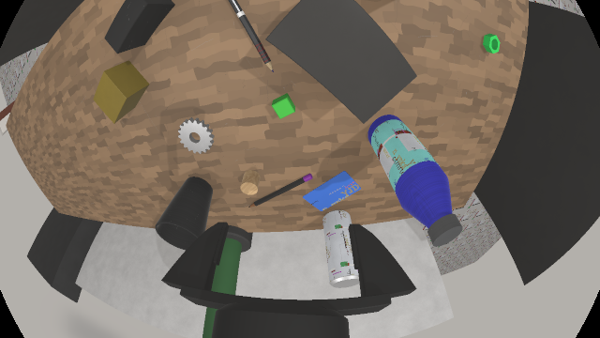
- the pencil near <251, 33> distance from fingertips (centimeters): 18.7
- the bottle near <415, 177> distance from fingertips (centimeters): 12.0
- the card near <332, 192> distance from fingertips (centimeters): 22.0
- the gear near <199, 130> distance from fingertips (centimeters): 19.5
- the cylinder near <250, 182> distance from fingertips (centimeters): 17.1
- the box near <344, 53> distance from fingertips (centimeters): 13.0
